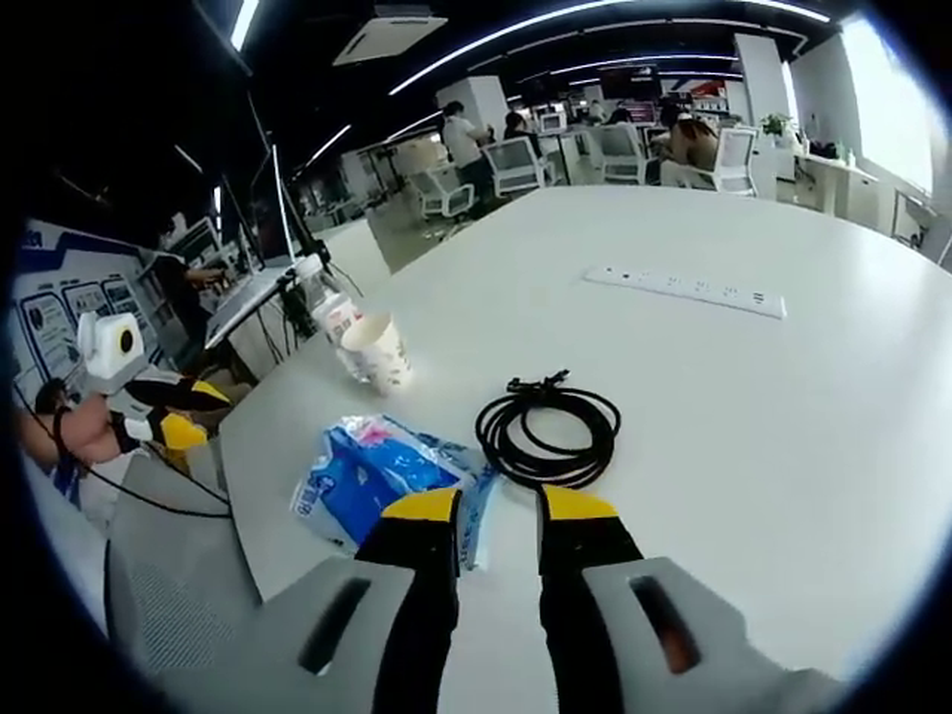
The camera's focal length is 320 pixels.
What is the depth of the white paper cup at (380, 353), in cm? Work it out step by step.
Physical size ≈ 5.4 cm
Endpoints: (361, 369), (400, 338)
Apparent size = √((400 − 361)² + (369 − 338)²) = 50 px
Distance from the camera = focal length × physical size ÷ apparent size = 320 × 5.4 ÷ 50 = 34.6 cm
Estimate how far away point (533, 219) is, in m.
0.73
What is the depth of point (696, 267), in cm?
38.4
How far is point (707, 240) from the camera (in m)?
0.44
